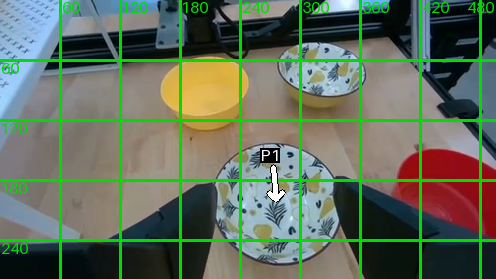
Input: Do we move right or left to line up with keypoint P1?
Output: right
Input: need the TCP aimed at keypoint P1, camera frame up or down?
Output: down
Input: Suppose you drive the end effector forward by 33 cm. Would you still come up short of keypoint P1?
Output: Nope
